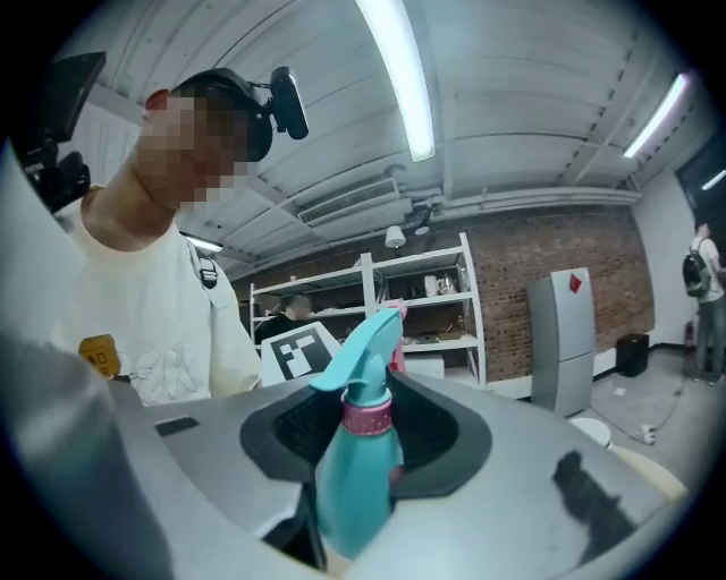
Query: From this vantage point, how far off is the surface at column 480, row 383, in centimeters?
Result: Approximately 128.8cm.
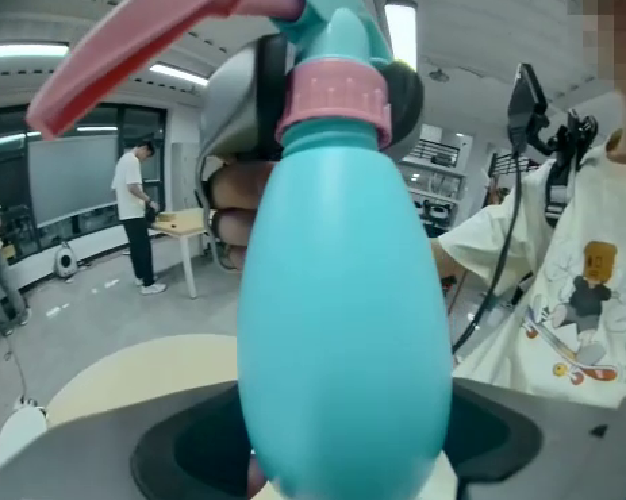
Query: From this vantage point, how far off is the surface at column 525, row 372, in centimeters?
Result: Approximately 14.0cm.
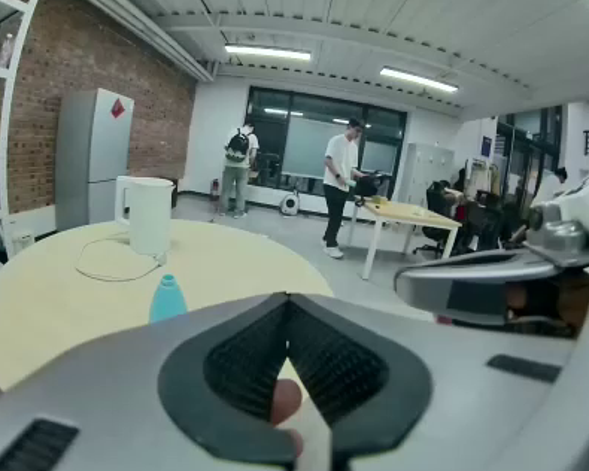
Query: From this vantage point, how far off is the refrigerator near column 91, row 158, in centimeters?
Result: Approximately 152.0cm.
